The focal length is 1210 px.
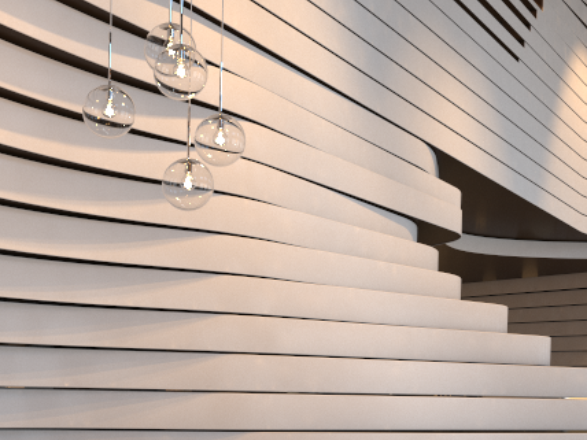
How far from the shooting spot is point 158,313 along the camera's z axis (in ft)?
17.7

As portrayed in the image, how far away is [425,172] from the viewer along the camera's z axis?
8.04 m

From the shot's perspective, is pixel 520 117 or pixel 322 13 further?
pixel 520 117

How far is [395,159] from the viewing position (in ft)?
24.5

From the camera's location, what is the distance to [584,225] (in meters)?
12.2

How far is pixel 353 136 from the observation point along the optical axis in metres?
6.86

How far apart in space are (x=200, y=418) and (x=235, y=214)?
0.95 m

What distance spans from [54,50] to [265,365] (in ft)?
5.82

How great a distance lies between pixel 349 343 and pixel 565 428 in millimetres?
1453

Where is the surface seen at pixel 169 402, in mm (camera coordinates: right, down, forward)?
(-563, 820, 5426)

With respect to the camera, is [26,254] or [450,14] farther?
[450,14]

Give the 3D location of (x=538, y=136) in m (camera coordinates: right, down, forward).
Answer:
(2.08, -0.69, 10.56)

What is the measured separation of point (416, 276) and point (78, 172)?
2.43 meters

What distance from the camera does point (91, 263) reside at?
5.35 m

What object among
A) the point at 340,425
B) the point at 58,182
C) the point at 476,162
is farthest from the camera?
the point at 476,162

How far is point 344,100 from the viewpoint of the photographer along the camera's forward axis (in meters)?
6.80

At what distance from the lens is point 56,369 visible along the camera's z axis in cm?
521

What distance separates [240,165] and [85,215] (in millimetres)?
848

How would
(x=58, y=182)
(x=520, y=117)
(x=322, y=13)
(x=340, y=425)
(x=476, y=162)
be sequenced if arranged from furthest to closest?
(x=520, y=117)
(x=476, y=162)
(x=322, y=13)
(x=340, y=425)
(x=58, y=182)

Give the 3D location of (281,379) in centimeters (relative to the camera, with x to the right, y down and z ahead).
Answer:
(-5, 74, 567)

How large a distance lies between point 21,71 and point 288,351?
74.5 inches

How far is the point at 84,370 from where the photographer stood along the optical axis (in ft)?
17.3
